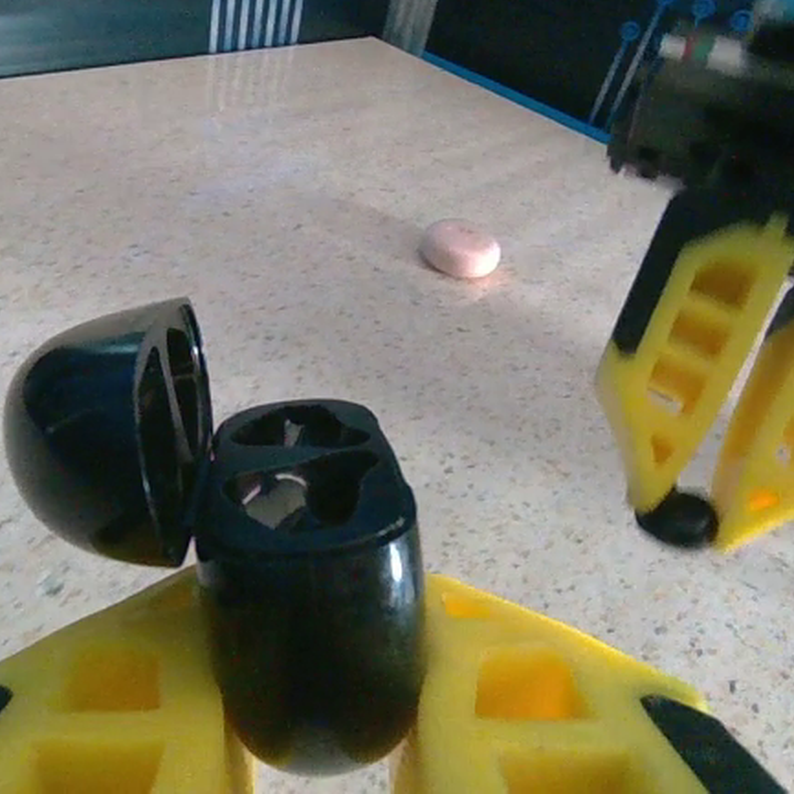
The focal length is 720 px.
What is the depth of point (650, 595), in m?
0.28
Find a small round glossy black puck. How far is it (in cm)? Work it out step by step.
Pixel: (683, 523)
Endpoints: (671, 545), (685, 492)
Span in the image = sqrt((685 - 671)^2 + (545 - 492)^2) = 55 px
Real span ≈ 1.2 cm
Distance from the camera = focal length * real span / span in the image = 720 * 1.2 / 55 = 15.7 cm
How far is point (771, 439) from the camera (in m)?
0.14
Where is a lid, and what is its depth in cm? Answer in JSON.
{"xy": [107, 409], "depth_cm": 6.1}
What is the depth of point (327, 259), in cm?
43.7
